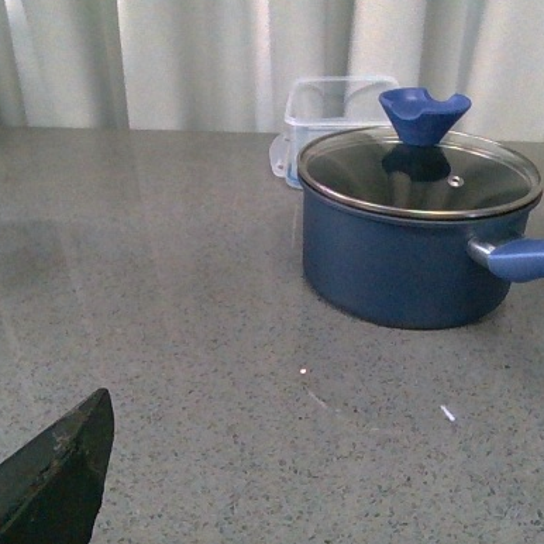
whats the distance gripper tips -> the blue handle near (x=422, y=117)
305 millimetres
